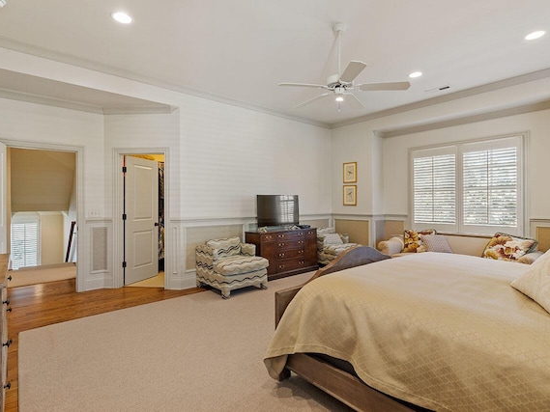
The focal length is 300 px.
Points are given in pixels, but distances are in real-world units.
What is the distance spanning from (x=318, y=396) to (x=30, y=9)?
13.0 feet

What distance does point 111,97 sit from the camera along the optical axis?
412cm

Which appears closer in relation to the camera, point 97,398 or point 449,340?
point 449,340

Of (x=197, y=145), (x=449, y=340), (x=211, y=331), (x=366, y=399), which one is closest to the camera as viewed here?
(x=449, y=340)

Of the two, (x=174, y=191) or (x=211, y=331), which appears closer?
(x=211, y=331)

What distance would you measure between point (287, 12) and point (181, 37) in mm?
1178

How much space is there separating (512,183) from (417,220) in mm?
1595

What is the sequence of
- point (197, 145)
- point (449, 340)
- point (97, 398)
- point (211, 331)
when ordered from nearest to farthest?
point (449, 340)
point (97, 398)
point (211, 331)
point (197, 145)

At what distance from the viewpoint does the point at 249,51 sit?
3.49m

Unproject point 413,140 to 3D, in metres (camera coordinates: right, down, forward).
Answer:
(2.67, -1.27, 5.84)

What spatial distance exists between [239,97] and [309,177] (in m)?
2.28

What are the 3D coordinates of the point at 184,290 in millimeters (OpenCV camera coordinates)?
(-1366, 1275, 4513)

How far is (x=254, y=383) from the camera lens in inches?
84.5

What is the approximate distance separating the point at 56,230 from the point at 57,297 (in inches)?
175

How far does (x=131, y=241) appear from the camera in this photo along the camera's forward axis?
489cm

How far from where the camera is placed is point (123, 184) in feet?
15.6

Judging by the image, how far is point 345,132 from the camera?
21.4ft

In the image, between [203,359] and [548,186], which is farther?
[548,186]

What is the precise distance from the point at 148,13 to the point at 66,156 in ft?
15.1

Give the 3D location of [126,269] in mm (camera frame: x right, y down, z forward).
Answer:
(-2379, 1017, 4796)

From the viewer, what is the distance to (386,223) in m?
6.28

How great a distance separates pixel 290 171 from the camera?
19.9 feet

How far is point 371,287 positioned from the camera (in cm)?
185
